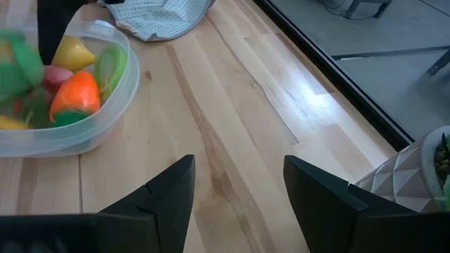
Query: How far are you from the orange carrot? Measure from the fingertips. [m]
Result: 0.178
